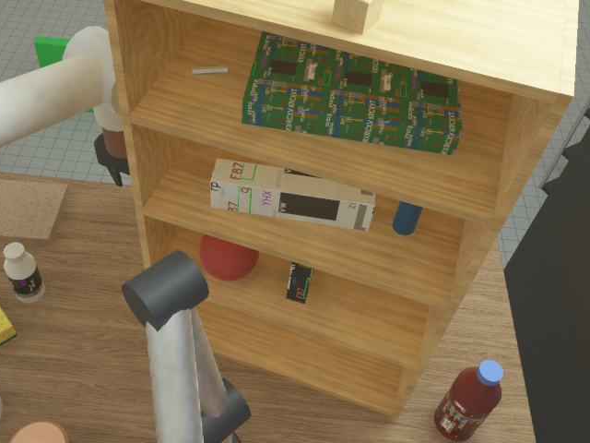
distance camera the bottle at (x=469, y=401)
(Unit: centimeters) -> Somewhere near 84.5 cm.
The point at (x=123, y=427) or the box at (x=289, y=195), which one's closer? -> It's the box at (x=289, y=195).
distance from the bottle at (x=469, y=401) to the point at (x=323, y=359) in centimeters? -> ~23.1 cm
Between the point at (x=182, y=213) and the point at (x=527, y=125), which is nearer the lens? -> The point at (x=527, y=125) is nearer the lens.
